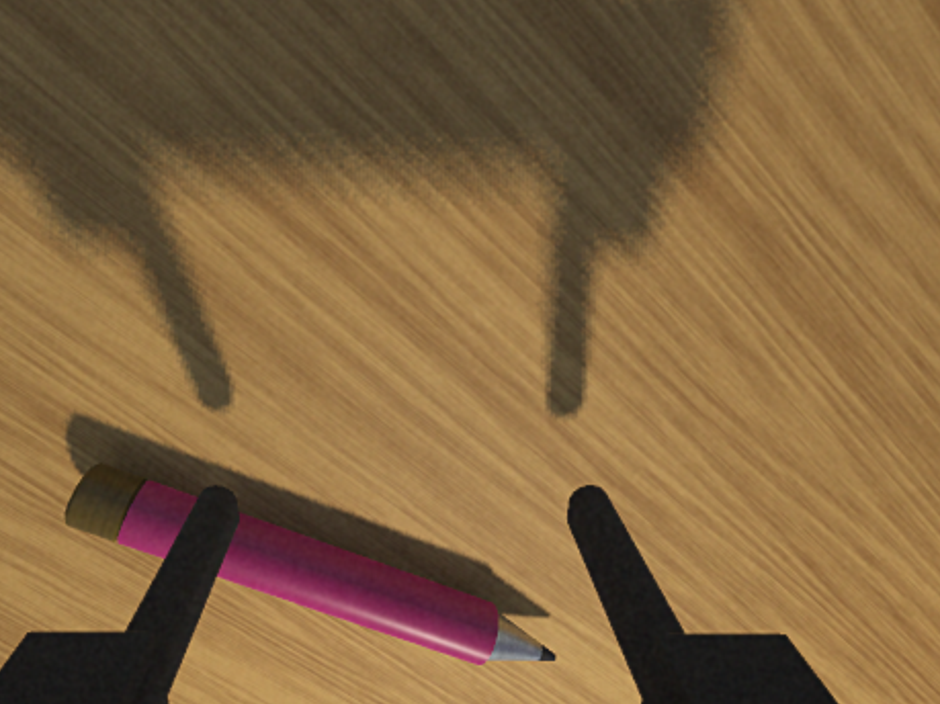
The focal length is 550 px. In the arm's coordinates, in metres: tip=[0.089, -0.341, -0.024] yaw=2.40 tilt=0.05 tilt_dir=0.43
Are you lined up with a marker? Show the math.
Marker: at (306, 572)
Where the gripper would land: (403, 457)
Gap right in the image ≈ -0.023 m
Gap up in the image ≈ -0.024 m
Image right, in the arm's axes = (cos(yaw), sin(yaw)) = (cos(2.40), sin(2.40)) = (-0.737, 0.675)
Image up, in the arm's axes = (-sin(yaw), cos(yaw)) = (-0.675, -0.737)
Move = gap right × image right + gap up × image up = -0.023 × (-0.737, 0.675) + (-0.024) × (-0.675, -0.737) = (0.033, 0.002) m
New position = tip + move = (0.089, -0.341) + (0.033, 0.002) = (0.122, -0.339) m
Distance to move = √(0.033² + 0.002²) = 0.033 m
Lined up (within 0.02 m)? 0.033 ≥ 0.02, so no
